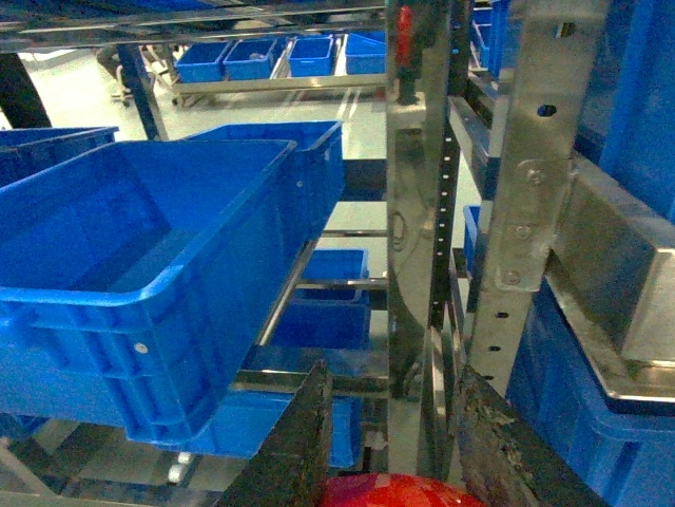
Given 100 mm, is the point at column 624, row 60 nearer the camera than that? Answer: no
What's the distance from my viewpoint to the point at column 319, row 411? No need to be exact. Answer: Relative to the camera, the point at column 319, row 411 sits at a depth of 81 mm.
Find the distance between the point at column 624, row 60 and the point at column 343, row 326. No need to be exact. Answer: Measured point to point, the point at column 624, row 60 and the point at column 343, row 326 are 805 mm apart.
